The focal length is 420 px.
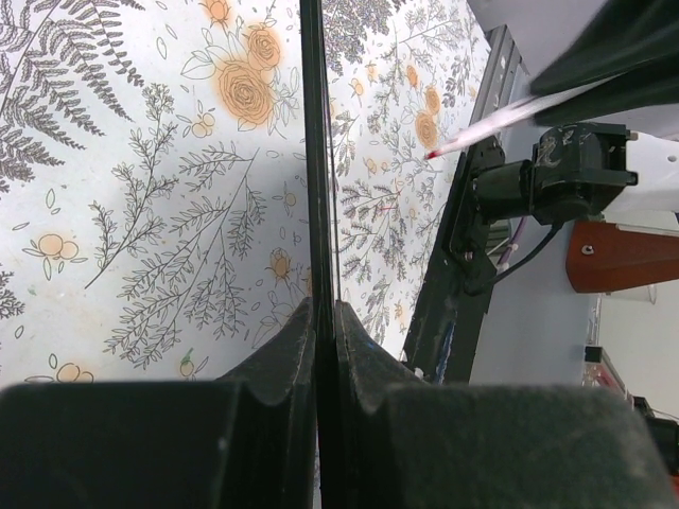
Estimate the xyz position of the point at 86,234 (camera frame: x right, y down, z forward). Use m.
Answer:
(-0.120, -0.012, 0.203)

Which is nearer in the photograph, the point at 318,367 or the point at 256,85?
the point at 318,367

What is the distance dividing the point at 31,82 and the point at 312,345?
0.632 feet

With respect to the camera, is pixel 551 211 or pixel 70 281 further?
pixel 551 211

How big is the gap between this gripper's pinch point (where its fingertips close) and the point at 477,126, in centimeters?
11.5

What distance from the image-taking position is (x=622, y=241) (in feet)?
2.167

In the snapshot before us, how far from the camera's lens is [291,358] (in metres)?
0.091

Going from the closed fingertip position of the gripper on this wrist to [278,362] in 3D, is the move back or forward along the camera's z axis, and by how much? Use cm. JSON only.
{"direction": "back", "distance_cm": 6.1}

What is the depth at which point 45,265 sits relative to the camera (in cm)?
19.0

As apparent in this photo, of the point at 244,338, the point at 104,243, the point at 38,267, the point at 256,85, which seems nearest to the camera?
the point at 38,267

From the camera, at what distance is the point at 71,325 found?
0.195 meters

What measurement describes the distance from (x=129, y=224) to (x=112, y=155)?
0.120 ft

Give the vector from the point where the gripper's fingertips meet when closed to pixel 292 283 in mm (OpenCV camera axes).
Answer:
(-26, 0, 141)

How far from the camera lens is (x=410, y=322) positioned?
382 mm

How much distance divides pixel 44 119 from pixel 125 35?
0.067 metres

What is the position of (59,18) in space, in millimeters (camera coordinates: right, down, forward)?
(-134, -118, 203)

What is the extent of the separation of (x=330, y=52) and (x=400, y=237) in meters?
0.168

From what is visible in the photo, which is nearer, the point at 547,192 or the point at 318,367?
the point at 318,367

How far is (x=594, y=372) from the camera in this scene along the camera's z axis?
75.4 cm

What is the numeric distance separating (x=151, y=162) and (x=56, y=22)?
0.077 m

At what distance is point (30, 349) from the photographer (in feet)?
0.602

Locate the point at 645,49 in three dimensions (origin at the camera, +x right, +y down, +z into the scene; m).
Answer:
(0.125, -0.083, 0.164)

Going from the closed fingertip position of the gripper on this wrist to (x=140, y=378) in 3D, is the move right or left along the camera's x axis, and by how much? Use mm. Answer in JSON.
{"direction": "left", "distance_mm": 98}

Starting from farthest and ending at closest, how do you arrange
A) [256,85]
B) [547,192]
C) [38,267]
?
[547,192], [256,85], [38,267]

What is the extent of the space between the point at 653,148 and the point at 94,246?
45.0cm

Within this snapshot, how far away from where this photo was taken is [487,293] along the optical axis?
49.5 centimetres

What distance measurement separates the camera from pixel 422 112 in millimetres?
429
